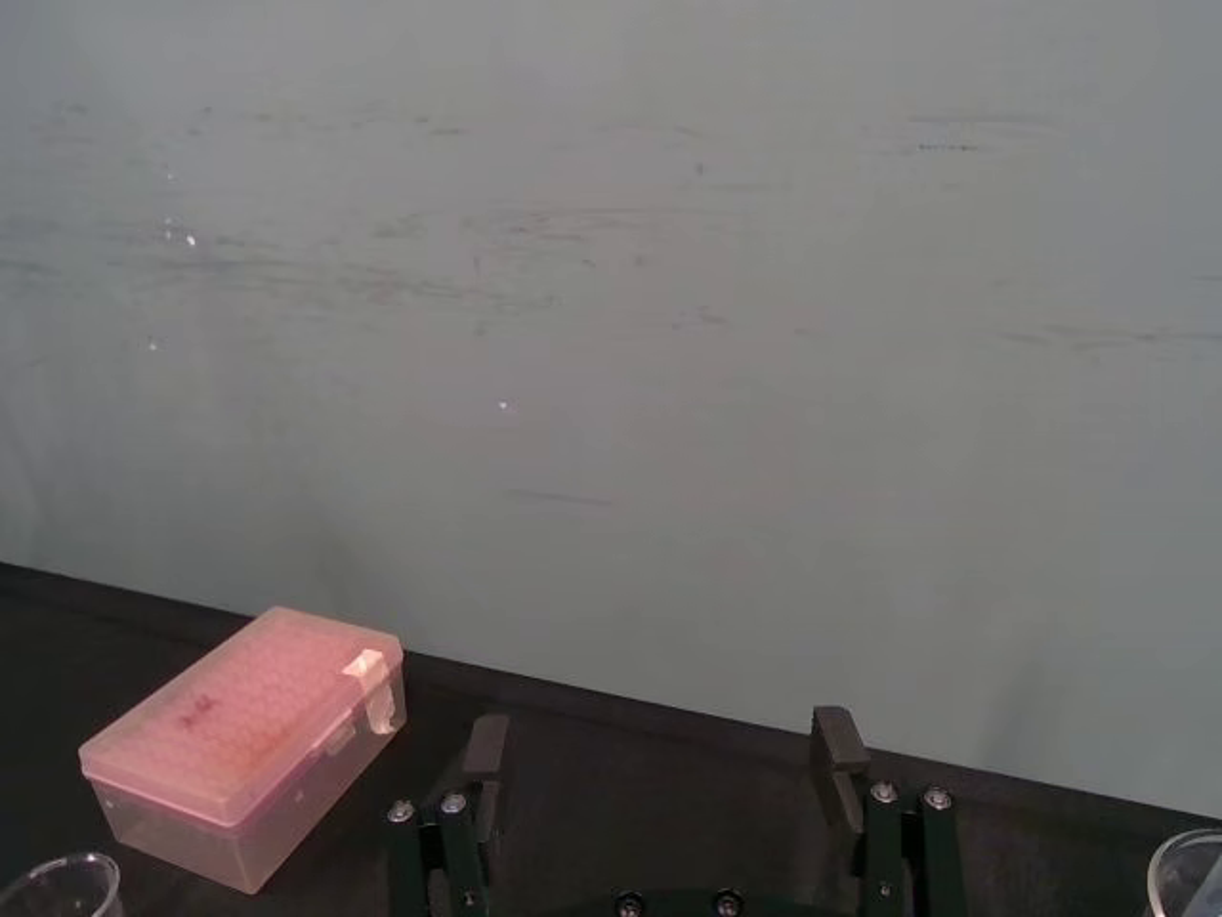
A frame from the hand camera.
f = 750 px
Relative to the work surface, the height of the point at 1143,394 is 12.9 cm.
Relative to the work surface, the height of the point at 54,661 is 0.0 cm.
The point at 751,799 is 0.0 cm above the work surface.
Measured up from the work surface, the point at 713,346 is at 14.0 cm.
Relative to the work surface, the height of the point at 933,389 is 12.0 cm.
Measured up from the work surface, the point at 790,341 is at 14.9 cm.
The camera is 28.2 cm above the work surface.
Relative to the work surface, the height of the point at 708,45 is 35.8 cm.
